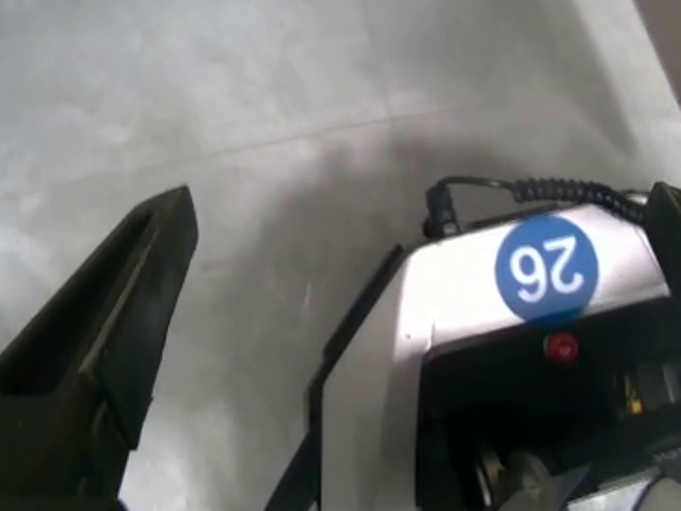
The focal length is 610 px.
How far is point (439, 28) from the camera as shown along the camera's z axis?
77.5 centimetres

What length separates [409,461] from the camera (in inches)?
20.77

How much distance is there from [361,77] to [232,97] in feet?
0.54

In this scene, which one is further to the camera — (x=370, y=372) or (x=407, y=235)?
(x=407, y=235)

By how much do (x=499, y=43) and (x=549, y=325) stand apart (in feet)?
1.41

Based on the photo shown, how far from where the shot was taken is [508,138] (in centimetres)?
78.9

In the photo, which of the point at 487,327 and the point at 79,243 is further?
the point at 79,243

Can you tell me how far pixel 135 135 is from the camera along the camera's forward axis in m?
0.74

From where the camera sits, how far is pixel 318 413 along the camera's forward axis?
1.749 ft

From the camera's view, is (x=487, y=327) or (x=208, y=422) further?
(x=208, y=422)

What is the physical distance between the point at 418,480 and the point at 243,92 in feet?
1.61

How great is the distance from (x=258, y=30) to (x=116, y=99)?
0.19 m

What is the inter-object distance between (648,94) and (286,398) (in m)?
0.64

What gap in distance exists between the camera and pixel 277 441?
0.78 meters

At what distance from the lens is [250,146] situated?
0.75 metres

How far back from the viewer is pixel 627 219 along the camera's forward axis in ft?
1.70

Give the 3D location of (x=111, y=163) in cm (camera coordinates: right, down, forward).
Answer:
(-27.2, -11.0, 73.6)

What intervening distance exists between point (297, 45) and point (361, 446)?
1.608ft

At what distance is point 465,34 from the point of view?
779 millimetres

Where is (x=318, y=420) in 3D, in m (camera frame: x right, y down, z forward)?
(-0.019, 0.143, 0.533)

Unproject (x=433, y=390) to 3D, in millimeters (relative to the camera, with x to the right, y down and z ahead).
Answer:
(81, 118, 529)
